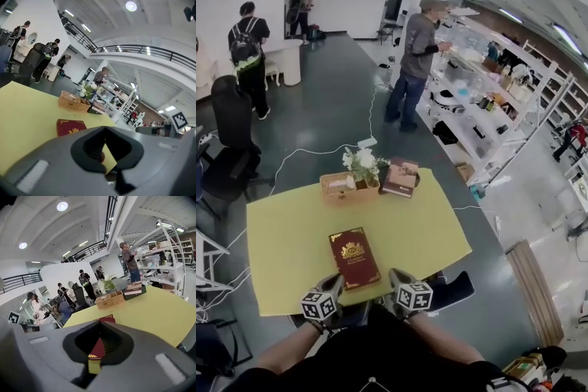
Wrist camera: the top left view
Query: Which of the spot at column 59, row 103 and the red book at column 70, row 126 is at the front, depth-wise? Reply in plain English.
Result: Between the spot at column 59, row 103 and the red book at column 70, row 126, the lens is nearest to the red book at column 70, row 126.
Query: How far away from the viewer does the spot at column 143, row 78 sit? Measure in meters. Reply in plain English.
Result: In this image, the depth of the spot at column 143, row 78 is roughly 2.543m.
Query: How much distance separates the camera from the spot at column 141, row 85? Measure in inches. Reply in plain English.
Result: Seen from the camera, the spot at column 141, row 85 lies at a depth of 128.7in.
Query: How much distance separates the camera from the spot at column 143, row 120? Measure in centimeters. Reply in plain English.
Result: In camera coordinates, the spot at column 143, row 120 has a depth of 487.4cm.
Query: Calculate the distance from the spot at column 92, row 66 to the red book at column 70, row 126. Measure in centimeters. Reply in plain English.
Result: The estimated distance from the red book at column 70, row 126 to the spot at column 92, row 66 is 620.9cm.
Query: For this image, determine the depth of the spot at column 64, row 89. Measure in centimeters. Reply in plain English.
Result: The spot at column 64, row 89 lies at roughly 267.7cm from the camera.
